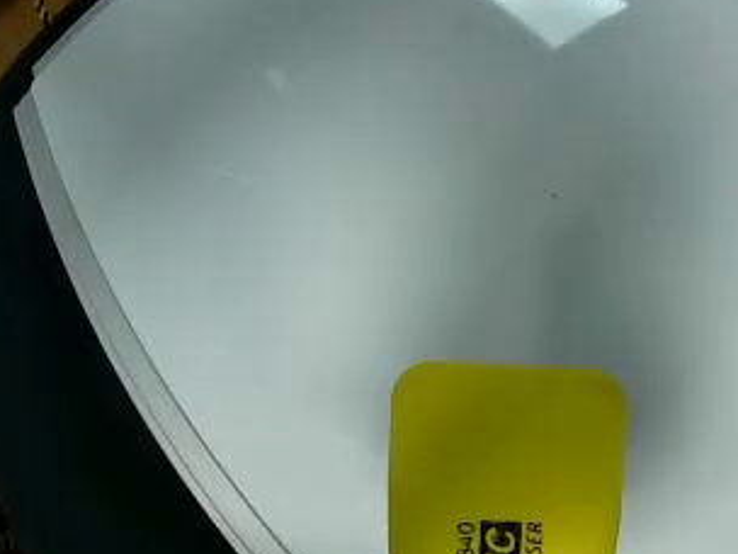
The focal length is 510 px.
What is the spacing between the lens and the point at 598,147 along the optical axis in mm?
180

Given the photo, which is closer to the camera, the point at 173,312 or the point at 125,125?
the point at 173,312

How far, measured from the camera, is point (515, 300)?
0.564 ft

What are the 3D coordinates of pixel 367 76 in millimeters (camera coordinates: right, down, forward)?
(-4, -86, 209)

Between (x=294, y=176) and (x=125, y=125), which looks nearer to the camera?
(x=294, y=176)

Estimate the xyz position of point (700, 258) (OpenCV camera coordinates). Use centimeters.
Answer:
(12.0, -1.1, 16.0)

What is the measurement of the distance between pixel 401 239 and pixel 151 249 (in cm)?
11.1

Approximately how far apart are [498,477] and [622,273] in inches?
4.40

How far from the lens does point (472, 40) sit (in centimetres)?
20.4

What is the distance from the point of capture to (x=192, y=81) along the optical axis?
9.16 inches

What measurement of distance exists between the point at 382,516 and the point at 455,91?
165 mm

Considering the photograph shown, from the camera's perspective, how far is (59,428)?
20.5 centimetres

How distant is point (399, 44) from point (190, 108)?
0.329 ft

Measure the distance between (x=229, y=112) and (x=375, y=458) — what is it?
0.161 meters

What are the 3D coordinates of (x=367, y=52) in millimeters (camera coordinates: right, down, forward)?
(-5, -100, 213)

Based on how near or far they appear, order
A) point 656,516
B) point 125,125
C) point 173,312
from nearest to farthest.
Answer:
point 656,516 < point 173,312 < point 125,125

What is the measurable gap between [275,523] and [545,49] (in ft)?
0.712

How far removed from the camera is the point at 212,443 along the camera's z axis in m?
0.184

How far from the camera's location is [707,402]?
5.79 inches

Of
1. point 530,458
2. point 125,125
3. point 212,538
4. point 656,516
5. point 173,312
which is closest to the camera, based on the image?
point 530,458

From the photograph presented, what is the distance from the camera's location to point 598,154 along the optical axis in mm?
179

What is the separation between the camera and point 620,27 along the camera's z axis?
0.632ft
